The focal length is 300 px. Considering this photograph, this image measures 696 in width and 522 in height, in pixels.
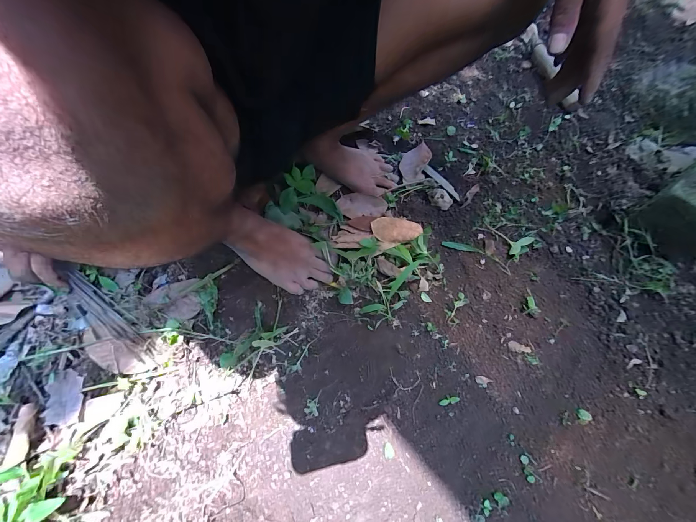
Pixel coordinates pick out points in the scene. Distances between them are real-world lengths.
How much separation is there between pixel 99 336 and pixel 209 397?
169 millimetres

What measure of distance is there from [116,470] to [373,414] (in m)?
0.331

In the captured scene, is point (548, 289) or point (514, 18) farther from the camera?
point (548, 289)

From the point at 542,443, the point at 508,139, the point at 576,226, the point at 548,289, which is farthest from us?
the point at 508,139

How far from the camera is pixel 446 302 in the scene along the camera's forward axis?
51.5cm

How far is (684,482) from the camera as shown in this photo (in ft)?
1.269

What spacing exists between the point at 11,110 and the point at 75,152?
1.9 cm

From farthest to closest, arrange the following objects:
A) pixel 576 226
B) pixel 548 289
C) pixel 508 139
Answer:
pixel 508 139 → pixel 576 226 → pixel 548 289

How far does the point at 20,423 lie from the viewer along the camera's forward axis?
0.343 meters

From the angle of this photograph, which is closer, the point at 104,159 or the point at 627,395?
the point at 104,159

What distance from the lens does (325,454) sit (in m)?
0.414

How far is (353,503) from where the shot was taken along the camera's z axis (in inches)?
15.07

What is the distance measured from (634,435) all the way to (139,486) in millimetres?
650

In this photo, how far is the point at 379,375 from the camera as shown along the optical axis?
0.454 metres

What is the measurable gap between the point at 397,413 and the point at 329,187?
1.424 feet

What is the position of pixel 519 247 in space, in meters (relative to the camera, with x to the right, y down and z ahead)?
(0.308, -0.025, 0.541)

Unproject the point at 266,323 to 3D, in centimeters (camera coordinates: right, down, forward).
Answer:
(-13.0, 9.9, 47.7)

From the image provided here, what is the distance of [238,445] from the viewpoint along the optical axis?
1.351 ft

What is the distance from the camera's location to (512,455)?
398 mm

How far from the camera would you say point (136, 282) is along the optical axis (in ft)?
1.534

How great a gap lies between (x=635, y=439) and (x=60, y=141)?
64.1cm

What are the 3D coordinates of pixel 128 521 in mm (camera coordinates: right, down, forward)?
(-261, 310, 359)

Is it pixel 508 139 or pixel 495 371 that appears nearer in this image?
pixel 495 371
